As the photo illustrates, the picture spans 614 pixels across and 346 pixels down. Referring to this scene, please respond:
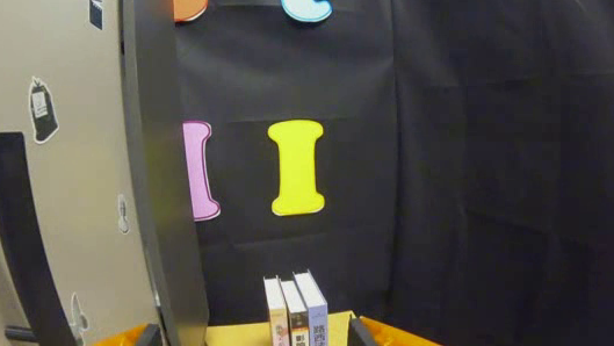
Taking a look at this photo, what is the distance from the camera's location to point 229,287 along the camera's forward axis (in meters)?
1.13

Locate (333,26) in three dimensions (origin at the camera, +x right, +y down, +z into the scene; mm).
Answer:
(99, -527, 1111)

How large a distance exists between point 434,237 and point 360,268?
28.8 centimetres

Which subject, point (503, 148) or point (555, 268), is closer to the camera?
point (555, 268)

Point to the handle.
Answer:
[24,244]

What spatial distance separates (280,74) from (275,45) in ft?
0.34

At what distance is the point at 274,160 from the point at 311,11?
1.799ft

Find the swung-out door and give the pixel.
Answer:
[13, 116]

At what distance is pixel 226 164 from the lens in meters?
1.07

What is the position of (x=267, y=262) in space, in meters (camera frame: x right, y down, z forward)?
(-0.118, 0.323, 1.147)

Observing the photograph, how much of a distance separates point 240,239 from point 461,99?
79.8 centimetres

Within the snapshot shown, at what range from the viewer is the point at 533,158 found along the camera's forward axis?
0.77 metres

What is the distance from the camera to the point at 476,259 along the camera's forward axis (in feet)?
3.16

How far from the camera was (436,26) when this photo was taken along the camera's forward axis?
3.269ft

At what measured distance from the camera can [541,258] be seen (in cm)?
74.8

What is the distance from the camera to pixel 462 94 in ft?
3.17

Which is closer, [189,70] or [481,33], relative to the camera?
[481,33]

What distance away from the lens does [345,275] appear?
122.9 centimetres

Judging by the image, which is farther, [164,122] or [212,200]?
[212,200]
